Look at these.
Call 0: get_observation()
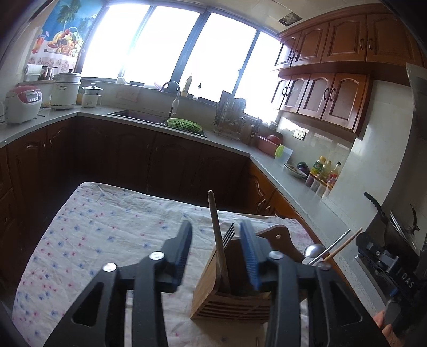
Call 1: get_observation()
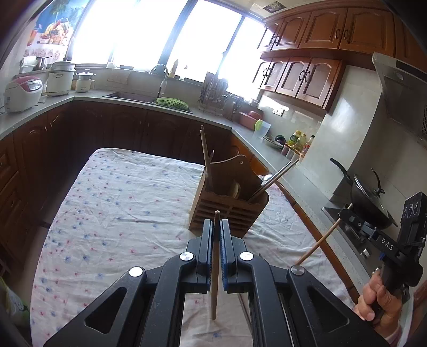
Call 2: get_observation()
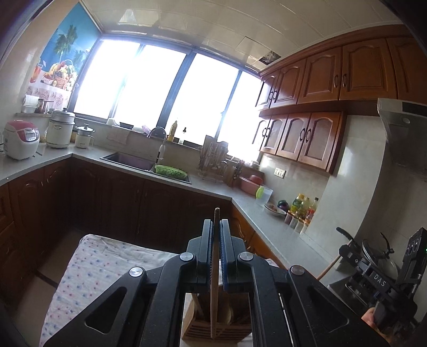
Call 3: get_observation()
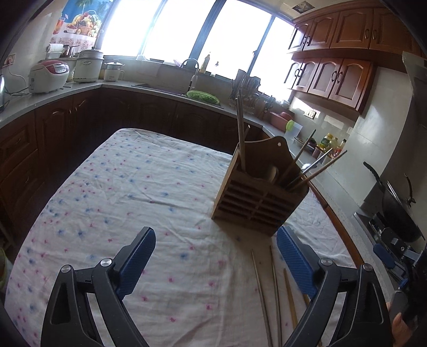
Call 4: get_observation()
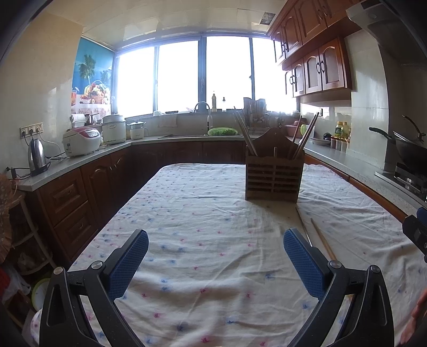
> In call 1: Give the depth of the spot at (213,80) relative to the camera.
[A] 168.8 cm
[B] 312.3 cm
[A]
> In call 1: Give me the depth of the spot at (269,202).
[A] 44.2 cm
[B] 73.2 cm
[B]
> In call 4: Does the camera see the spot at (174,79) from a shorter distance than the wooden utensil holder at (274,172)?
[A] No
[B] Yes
[A]
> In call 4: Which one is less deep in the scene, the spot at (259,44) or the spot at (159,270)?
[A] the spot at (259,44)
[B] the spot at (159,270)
[B]
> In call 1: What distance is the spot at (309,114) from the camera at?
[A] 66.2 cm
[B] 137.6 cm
[B]
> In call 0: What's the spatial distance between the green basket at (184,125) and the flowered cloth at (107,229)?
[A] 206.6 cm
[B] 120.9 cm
[B]
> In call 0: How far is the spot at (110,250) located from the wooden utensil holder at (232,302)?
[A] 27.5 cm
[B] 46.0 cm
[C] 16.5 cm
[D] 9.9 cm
[A]
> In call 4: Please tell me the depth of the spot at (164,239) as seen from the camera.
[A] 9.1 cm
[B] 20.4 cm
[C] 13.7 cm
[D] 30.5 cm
[D]
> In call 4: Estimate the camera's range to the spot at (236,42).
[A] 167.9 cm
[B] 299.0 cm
[A]
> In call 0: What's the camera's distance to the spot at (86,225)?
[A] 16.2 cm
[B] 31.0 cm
[B]
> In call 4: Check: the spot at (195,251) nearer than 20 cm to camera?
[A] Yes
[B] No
[B]
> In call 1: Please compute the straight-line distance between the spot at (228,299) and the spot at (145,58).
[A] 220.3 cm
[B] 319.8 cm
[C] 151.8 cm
[A]
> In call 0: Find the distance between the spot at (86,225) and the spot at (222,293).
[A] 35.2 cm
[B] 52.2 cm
[A]
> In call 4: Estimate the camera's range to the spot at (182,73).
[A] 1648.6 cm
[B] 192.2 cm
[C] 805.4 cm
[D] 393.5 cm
[B]
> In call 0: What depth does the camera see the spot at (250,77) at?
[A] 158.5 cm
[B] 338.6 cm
[A]
